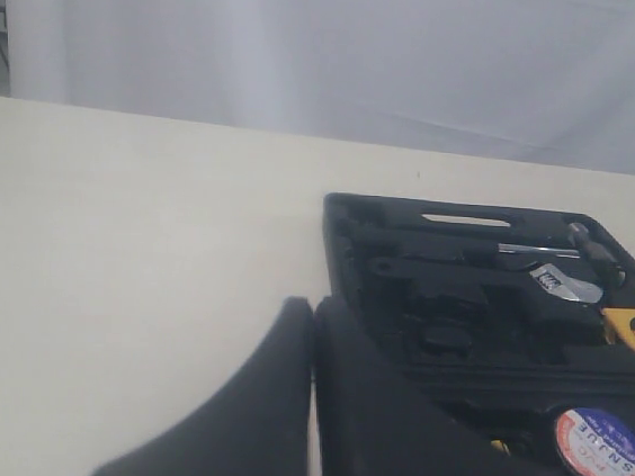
Estimate the camera's range to the surface at (300, 158). -> Approx. 24.5 inches.
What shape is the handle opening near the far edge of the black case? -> A long, rounded slot
How far back from the lens is the surface at (242, 230)? -> Approx. 19.2 inches.
Quick one: the surface at (10, 321) nearer the lens than the surface at (533, 101)? Return a boolean. -> True
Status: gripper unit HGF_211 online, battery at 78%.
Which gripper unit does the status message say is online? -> The gripper unit online is HGF_211.
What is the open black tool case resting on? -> A pale tabletop
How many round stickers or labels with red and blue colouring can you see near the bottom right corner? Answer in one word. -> One
Which is closer to the camera if you compare the box at pixel (348, 226) and the surface at (246, 302)? -> The surface at (246, 302).
